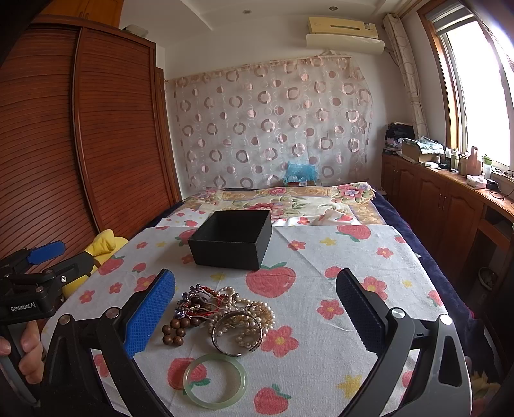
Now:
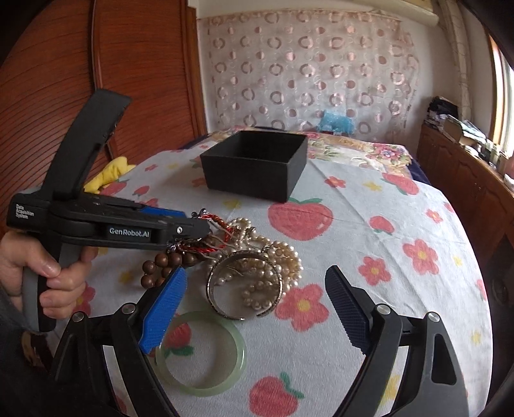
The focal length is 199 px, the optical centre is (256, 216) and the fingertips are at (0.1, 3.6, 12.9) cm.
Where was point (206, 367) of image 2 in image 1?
[221, 389]
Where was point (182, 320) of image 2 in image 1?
[198, 362]
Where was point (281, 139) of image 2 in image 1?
[249, 217]
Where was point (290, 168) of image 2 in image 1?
[258, 245]
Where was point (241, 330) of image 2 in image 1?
[240, 362]
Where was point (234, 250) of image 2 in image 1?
[225, 311]
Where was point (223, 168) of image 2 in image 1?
[206, 249]
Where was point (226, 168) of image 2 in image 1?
[208, 249]
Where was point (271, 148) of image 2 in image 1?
[242, 224]
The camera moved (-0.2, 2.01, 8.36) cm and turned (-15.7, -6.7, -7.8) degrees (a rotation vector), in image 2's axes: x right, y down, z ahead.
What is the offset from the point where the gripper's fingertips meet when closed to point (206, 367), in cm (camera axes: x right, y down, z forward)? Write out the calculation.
In image 1: (221, 389)
Lens distortion: too large to triangulate
Depth by eye ~ 11.0 cm
Right of the camera ~ -3.6 cm
Down from the camera ~ 11.0 cm
Offset = (right, down, depth) - fingertips = (-3.6, 11.0, 11.0) - (0.1, 3.6, 12.9) = (-3.7, 7.4, -1.9) cm
Would the fingertips close on that exact spot? no
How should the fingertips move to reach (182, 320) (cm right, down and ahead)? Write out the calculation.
In image 1: (198, 362)
Lens distortion: too large to triangulate
Depth by eye ~ 14.0 cm
Right of the camera ~ -6.1 cm
Down from the camera ~ 8.7 cm
Offset = (right, down, depth) - fingertips = (-6.1, 8.7, 14.0) - (0.1, 3.6, 12.9) = (-6.2, 5.1, 1.1) cm
Would the fingertips close on that exact spot? no
